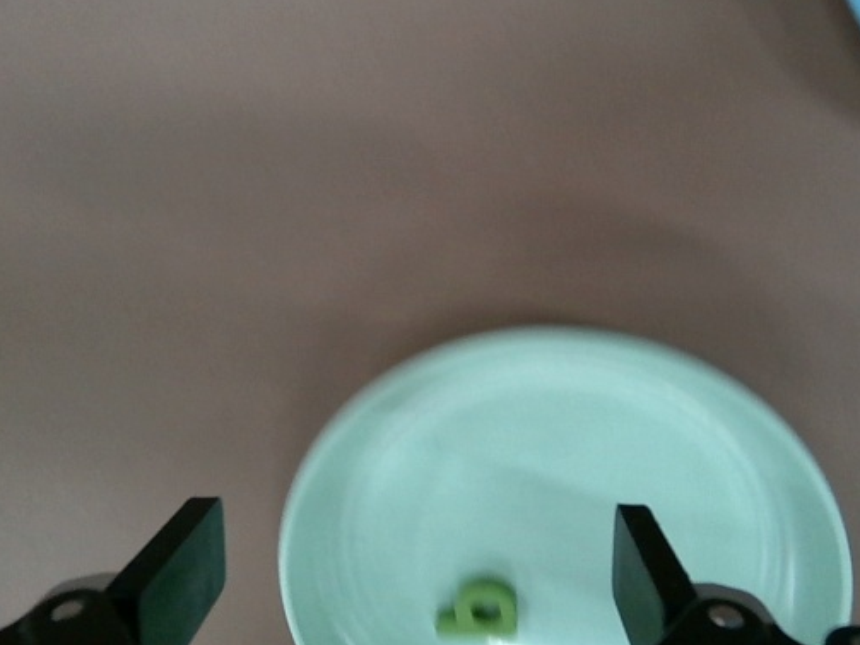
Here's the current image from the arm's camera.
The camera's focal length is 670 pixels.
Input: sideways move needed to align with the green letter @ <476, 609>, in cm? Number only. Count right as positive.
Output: 1.6
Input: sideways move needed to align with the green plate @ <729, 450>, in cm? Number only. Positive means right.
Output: 10.0
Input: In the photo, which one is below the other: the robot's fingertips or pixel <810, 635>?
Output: pixel <810, 635>
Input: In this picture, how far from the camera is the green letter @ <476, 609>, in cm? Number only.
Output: 25.0
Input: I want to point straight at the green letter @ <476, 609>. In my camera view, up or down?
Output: down
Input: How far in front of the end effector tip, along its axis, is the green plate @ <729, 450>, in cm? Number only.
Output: 5.7
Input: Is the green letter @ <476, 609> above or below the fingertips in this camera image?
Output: below
